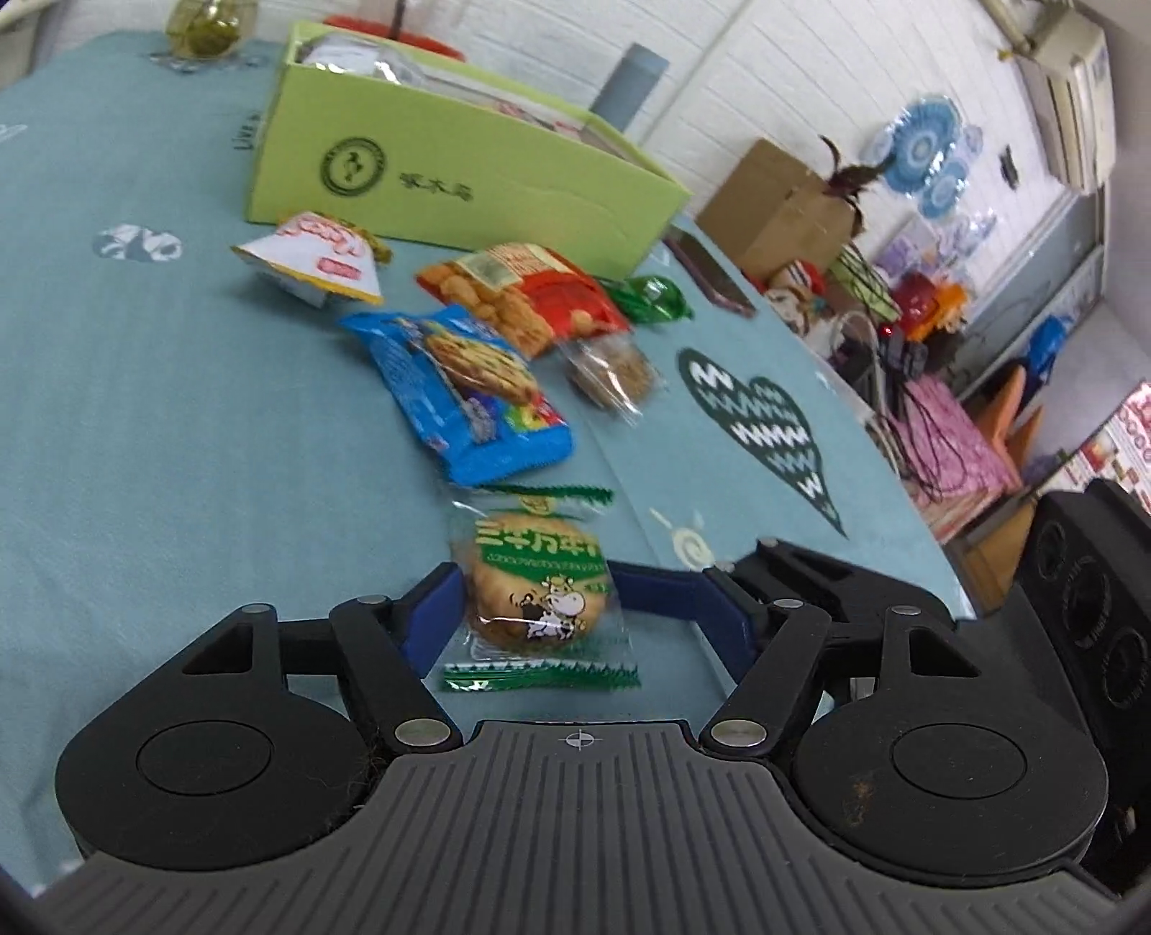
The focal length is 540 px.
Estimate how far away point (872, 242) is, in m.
1.228
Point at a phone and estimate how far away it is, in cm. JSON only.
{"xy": [708, 278], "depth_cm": 51.4}
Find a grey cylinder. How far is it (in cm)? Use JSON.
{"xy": [625, 87], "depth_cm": 56.9}
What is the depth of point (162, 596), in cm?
11.0
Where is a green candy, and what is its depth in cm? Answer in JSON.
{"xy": [653, 298], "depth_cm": 35.2}
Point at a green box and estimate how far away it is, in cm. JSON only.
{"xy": [445, 187], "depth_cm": 26.6}
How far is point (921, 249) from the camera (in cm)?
132.9
